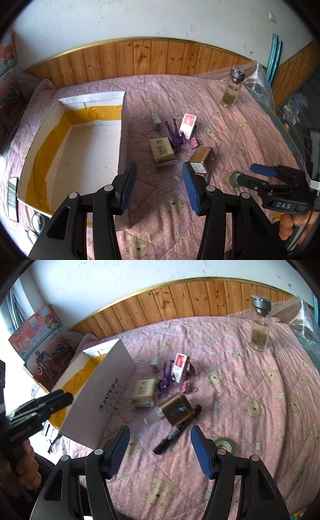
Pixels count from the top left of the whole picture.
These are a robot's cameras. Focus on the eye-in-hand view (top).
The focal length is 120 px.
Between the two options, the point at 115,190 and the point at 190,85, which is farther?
the point at 190,85

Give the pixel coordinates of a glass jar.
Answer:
(232, 90)

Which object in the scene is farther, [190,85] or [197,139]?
[190,85]

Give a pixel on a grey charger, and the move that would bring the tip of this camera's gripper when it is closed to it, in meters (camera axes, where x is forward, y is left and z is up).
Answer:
[155,121], offset (0.236, 0.007, 0.067)

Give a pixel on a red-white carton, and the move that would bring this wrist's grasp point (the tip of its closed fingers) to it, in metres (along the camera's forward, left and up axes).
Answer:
(187,125), offset (0.219, -0.084, 0.054)

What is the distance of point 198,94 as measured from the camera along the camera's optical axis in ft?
1.79

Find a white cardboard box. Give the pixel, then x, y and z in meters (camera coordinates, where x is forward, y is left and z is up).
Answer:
(84,152), at (0.304, 0.211, -0.056)

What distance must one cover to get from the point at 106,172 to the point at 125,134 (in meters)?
0.11

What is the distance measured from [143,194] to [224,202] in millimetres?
225

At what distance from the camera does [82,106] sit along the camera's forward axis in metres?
0.31

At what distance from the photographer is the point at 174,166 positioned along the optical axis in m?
0.30

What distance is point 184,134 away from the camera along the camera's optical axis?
13.91 inches

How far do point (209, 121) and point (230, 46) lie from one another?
1.897 feet

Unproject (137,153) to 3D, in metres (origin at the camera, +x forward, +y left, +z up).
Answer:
(0.321, 0.055, -0.056)

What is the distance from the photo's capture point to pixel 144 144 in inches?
13.47

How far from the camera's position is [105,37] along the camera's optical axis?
1.462 feet

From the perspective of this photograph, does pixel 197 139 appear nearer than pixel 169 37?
Yes

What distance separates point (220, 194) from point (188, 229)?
21.0cm

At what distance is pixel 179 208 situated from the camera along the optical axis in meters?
0.23

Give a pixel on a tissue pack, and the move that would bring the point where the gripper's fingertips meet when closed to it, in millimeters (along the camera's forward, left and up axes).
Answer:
[162, 152], offset (169, -10, -13)

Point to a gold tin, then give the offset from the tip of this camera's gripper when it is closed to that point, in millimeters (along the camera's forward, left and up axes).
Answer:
[203, 158], offset (126, -99, -24)

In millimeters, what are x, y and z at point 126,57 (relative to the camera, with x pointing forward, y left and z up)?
(550, 166, 397)

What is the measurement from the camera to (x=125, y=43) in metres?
0.49
